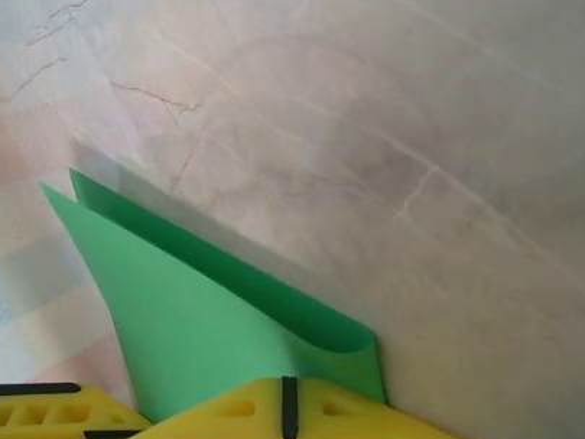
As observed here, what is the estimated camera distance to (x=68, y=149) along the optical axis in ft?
0.446

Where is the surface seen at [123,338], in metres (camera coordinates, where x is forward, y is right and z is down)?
(0.164, -0.049, 0.034)

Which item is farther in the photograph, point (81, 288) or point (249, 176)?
point (81, 288)

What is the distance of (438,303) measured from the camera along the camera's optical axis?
67 millimetres

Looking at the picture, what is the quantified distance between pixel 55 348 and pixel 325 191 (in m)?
0.207

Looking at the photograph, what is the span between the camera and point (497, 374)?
65mm

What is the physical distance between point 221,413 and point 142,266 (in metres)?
0.050

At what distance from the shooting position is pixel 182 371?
0.137m

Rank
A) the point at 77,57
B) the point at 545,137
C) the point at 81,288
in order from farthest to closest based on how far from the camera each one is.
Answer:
the point at 81,288 → the point at 77,57 → the point at 545,137

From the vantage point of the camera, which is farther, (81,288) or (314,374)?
(81,288)

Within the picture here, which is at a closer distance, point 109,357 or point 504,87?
point 504,87

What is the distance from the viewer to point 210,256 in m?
0.104

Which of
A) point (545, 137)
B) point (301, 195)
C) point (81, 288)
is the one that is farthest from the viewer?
point (81, 288)

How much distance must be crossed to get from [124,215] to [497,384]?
3.47 inches

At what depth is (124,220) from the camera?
5.01 inches

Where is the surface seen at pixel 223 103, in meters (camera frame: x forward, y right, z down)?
(0.082, -0.010, -0.017)

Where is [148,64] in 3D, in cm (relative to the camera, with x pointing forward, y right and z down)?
(9.3, -2.4, -2.6)

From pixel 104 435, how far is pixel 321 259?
0.391ft

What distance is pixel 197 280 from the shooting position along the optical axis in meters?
0.105

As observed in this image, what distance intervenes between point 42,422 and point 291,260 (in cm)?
12.5

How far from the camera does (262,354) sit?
10.0cm

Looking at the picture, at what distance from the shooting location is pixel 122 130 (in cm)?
11.0

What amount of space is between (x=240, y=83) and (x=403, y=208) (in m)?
0.029
